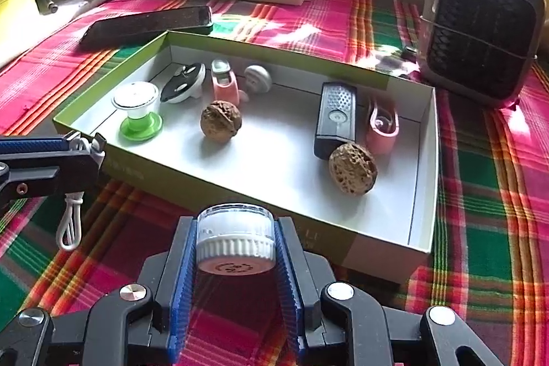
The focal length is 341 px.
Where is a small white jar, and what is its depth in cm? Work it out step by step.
Location: (234, 238)
Edges: (195, 239), (275, 239)
Size in the image = 275 − 195 = 80 px
Physical size ≈ 2.6 cm
Depth = focal length × physical size / size in the image = 341 × 2.6 / 80 = 11.1 cm
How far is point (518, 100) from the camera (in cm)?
27.2
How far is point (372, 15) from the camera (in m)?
0.422
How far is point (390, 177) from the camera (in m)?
0.209
